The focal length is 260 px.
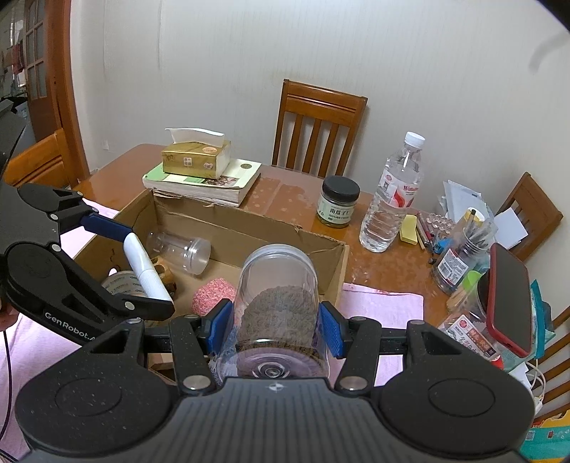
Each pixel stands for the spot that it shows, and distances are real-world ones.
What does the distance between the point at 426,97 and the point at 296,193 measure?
2.847 feet

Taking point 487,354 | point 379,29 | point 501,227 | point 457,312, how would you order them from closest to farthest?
point 487,354 → point 457,312 → point 379,29 → point 501,227

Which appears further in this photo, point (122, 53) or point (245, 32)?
point (122, 53)

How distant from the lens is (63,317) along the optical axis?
0.324 feet

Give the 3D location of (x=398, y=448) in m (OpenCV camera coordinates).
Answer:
(0.023, 0.039, 0.035)

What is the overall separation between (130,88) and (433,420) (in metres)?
1.862

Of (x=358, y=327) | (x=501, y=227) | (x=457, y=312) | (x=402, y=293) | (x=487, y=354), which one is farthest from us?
(x=501, y=227)

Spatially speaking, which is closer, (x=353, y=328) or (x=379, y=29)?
(x=353, y=328)

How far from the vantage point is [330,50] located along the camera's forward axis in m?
0.903

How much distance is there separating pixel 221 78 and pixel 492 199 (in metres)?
1.534

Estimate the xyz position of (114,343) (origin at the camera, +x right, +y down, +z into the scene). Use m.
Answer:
(-0.053, 0.033, 0.072)

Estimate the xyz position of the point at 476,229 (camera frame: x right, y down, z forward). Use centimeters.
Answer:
(32.0, -2.4, 33.4)

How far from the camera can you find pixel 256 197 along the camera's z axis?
0.551m

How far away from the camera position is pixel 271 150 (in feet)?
4.325

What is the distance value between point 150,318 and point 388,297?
0.349m

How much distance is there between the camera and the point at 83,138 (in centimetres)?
164.7

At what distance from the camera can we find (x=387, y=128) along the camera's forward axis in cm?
105.8

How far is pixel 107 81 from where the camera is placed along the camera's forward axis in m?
1.271

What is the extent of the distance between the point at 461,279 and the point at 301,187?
0.394 meters

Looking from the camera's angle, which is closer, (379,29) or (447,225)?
(447,225)

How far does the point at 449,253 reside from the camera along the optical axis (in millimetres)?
388

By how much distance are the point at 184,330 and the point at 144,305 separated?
3.71 inches

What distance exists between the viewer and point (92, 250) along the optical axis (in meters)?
0.271
